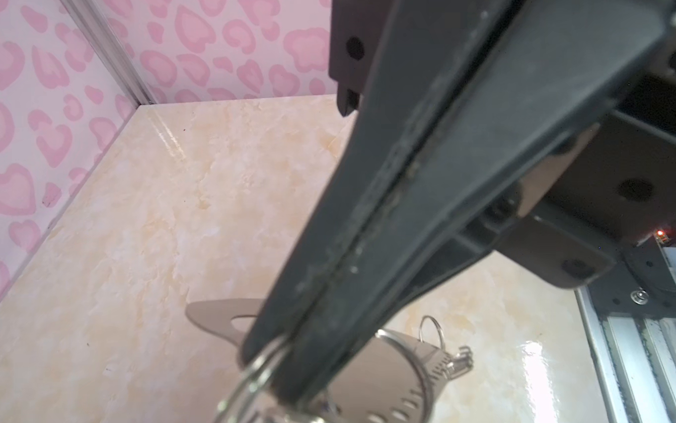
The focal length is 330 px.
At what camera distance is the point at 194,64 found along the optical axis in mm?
667

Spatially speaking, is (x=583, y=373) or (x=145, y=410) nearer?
(x=583, y=373)

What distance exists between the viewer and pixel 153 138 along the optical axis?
1.996ft

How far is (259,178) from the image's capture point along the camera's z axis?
505 millimetres

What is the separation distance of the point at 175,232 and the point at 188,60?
36.6 cm

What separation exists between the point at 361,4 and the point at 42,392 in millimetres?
489

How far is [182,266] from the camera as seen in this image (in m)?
0.43

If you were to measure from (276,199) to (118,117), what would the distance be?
0.44 m

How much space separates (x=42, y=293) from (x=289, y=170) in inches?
14.41

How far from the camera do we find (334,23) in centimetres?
9.9

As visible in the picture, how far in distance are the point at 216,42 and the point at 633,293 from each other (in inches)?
27.51

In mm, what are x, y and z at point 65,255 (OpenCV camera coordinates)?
(-392, 60, 475)

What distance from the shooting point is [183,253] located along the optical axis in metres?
0.44

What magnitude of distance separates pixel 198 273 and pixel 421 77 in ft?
1.39

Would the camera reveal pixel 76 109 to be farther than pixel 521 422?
Yes

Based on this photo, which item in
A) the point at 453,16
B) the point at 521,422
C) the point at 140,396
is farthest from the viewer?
the point at 140,396

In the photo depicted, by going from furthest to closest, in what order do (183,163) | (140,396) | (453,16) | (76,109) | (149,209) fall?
(76,109)
(183,163)
(149,209)
(140,396)
(453,16)

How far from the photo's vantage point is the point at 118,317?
0.40m

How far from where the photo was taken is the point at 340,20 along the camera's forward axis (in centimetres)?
9.6

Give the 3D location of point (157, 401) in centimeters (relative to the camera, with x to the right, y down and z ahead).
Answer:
(-18.6, 18.4, 33.3)

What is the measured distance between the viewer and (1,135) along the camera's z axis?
1.582 feet

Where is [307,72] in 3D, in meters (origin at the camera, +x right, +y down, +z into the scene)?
(-0.059, -0.246, 0.652)

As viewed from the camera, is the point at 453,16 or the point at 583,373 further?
the point at 583,373
